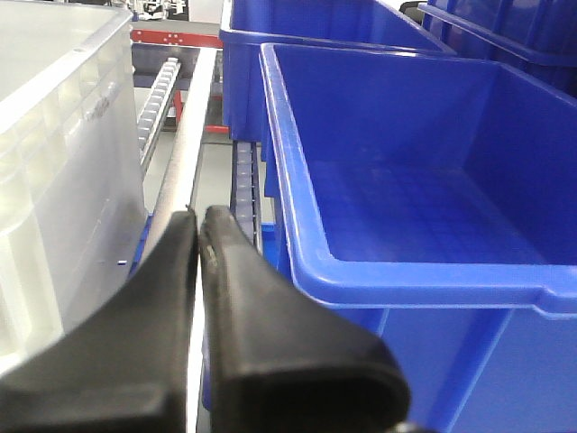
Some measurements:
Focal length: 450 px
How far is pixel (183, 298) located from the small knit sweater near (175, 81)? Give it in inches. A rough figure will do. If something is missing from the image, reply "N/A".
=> N/A
